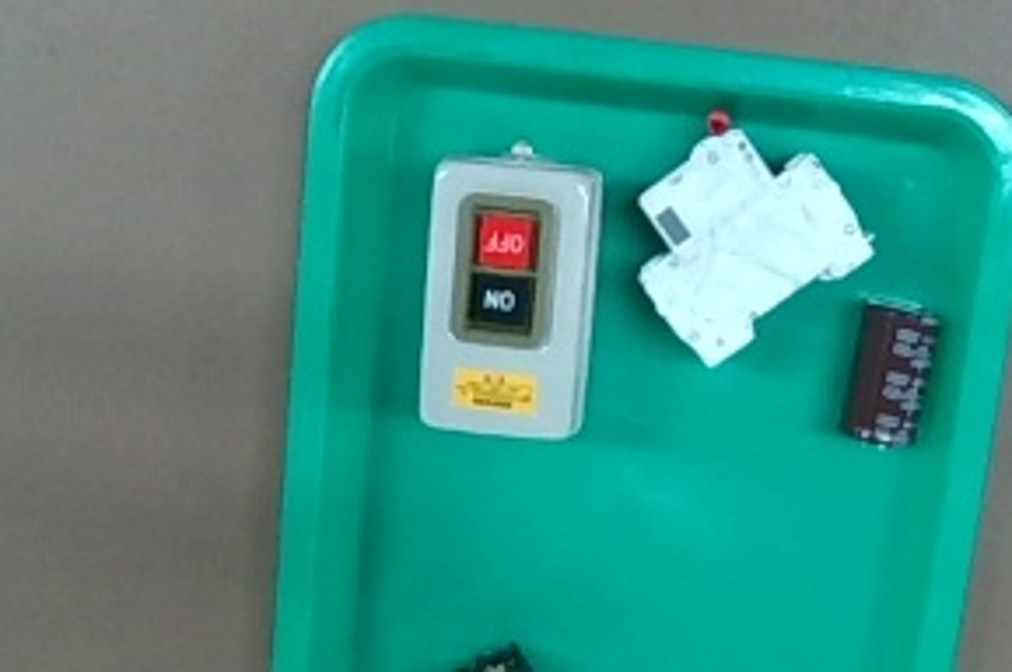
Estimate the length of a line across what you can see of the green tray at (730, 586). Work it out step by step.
Actual size ~ 26.2 cm
Edge pixels: (288, 422), (980, 509)
Size in the image = sqrt((980 - 288)**2 + (509 - 422)**2) = 697 px
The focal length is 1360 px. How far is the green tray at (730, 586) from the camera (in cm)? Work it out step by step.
Distance from the camera = focal length * actual size / size in the image = 1360 * 26.2 / 697 = 51.1 cm
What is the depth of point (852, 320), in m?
0.52
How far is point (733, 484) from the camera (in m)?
0.54
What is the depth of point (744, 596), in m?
0.55
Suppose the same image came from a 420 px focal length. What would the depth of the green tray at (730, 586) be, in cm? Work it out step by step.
Distance from the camera = focal length * actual size / size in the image = 420 * 26.2 / 697 = 15.8 cm
